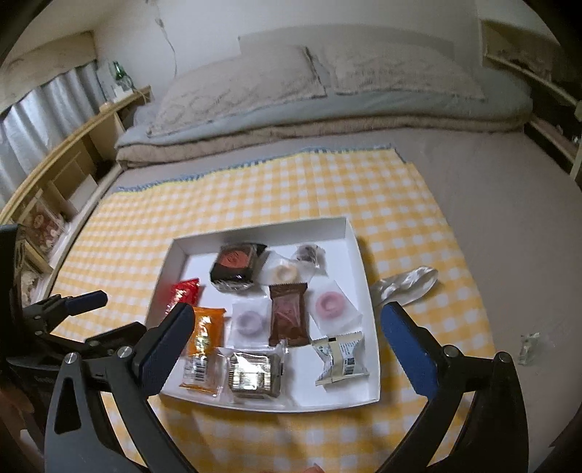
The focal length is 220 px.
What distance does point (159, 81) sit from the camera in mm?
811

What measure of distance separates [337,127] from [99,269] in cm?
77.3

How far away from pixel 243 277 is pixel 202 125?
60.6 centimetres

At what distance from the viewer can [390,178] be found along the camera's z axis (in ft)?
1.39

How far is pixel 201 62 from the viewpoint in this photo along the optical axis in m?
0.77

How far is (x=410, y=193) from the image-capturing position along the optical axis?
1.271ft

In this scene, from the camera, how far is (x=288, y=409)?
0.672 ft

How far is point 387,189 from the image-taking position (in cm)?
40.4

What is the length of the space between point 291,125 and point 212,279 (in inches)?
21.35

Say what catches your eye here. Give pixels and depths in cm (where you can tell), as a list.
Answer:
- tiny wrapper scrap (527,347)
- crumpled clear wrapper (406,282)
- pale yellow ring (283,273)
- small white-and-green packet (342,358): 21.1 cm
- clear-wrapped brownish block (254,374)
- shallow white tray (355,251): 29.8 cm

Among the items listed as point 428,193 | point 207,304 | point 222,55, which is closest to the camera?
point 207,304

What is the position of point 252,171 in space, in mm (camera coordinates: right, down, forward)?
(-79, -163, 521)

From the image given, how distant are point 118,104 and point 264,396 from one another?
45.36 inches

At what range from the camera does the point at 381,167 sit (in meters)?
0.45

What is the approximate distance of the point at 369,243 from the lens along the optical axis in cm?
33.8

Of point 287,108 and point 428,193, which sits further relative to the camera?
point 287,108

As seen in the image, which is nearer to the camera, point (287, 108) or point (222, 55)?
point (287, 108)

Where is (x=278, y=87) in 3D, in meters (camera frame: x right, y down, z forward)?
(-0.025, -0.511, 0.632)
